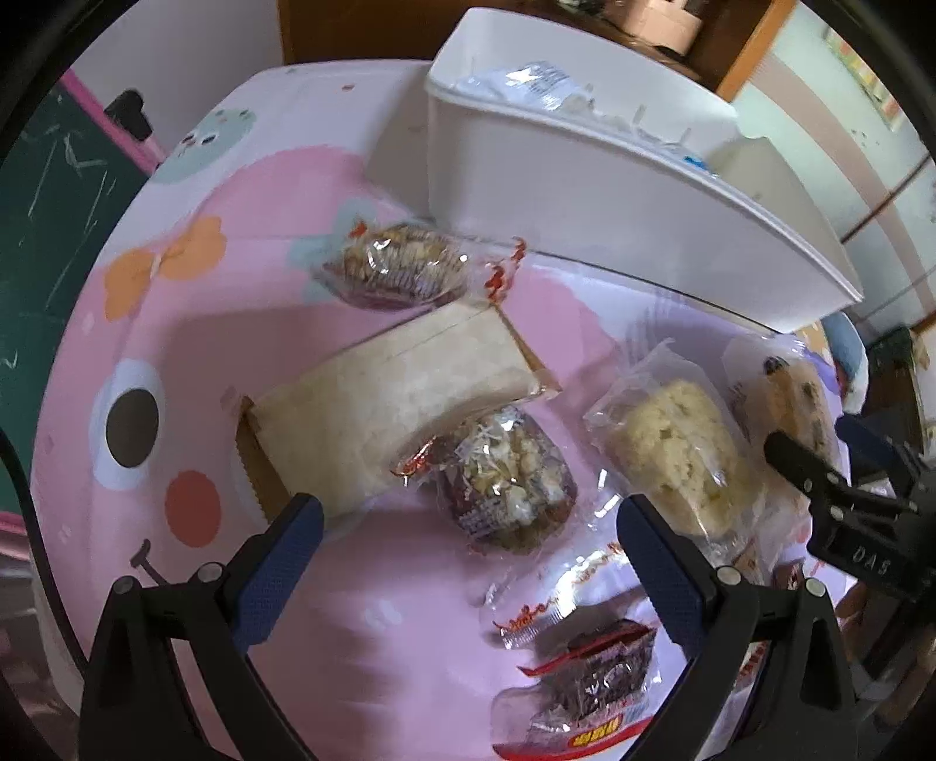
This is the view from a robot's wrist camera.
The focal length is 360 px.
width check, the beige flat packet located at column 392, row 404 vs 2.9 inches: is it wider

No

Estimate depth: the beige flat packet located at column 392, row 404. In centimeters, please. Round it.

About 13 centimeters from the camera.

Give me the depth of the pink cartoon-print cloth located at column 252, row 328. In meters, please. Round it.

Close to 0.15 meters.

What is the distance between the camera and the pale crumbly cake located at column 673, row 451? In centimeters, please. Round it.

12 centimeters.

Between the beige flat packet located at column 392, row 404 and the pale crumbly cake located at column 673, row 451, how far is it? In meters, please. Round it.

approx 0.11 meters

